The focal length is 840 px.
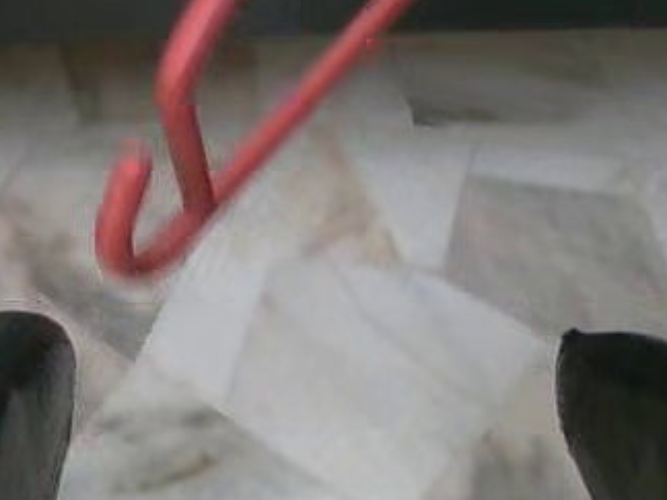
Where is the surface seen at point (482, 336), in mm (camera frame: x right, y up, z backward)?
(165, -98, -958)

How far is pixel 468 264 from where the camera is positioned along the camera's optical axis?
1.03 metres

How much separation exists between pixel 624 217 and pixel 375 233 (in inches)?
12.35

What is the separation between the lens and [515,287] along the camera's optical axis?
1009 mm

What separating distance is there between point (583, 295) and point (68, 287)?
2.005ft

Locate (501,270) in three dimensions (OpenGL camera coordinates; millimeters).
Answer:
(198, -26, -1026)

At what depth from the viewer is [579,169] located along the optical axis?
1.15 meters

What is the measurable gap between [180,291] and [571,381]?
0.91 meters

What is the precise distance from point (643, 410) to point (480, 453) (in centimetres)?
80.5

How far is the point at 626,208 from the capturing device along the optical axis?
1.10 meters

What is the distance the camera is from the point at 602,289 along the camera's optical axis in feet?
3.31

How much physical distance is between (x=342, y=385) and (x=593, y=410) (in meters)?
0.82

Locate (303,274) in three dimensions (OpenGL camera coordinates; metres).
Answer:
(-0.038, -0.031, -1.012)

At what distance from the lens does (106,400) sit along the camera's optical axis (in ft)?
2.90

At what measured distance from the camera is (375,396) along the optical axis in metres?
0.90

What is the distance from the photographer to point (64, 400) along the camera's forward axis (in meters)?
0.10

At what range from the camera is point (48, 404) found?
3.43 inches

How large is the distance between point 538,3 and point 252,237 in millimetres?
430
